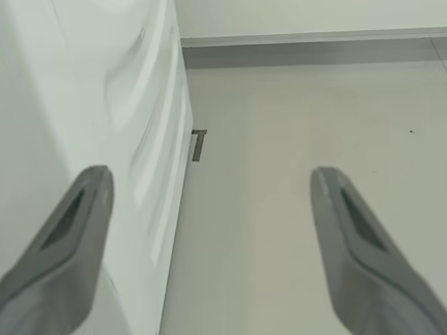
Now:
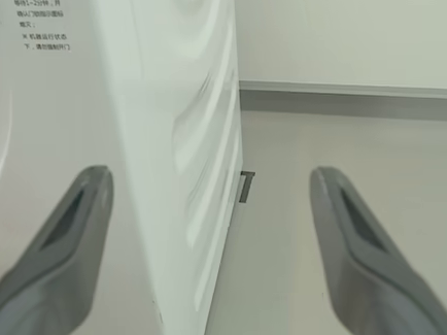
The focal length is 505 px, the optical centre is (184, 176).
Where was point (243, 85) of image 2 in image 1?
[186, 42]
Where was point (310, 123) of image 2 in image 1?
[258, 76]
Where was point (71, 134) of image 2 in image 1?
out of view
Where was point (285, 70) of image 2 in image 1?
[228, 24]
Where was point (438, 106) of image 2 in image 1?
[382, 49]
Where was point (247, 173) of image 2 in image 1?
[199, 132]
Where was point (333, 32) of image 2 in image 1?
out of view
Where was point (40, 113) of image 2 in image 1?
out of view
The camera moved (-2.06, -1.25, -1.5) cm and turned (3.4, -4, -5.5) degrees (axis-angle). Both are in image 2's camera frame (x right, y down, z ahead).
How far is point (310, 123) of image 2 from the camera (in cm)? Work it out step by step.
Match in image 1: (258, 76)
Lens distortion: small
Corrected for the turn = (258, 76) rotated by (-3.4, 4, 5.5) degrees = (301, 115)
Parallax in x = 301 - 310 = -9 px, too small to triangulate
Estimated depth ≈ 97.3 cm
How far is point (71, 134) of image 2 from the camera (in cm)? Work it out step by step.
Match in image 1: out of view, so can't triangulate
Estimated depth ≈ 32.4 cm
